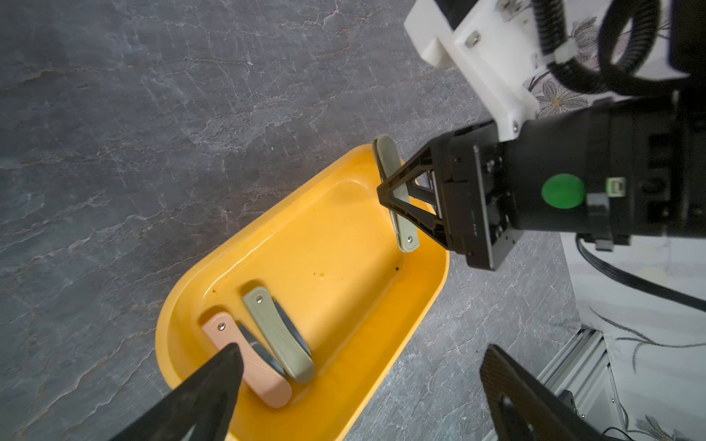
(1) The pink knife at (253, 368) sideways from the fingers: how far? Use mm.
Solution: 90 millimetres to the left
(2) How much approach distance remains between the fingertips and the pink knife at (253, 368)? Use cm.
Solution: 7.3 centimetres
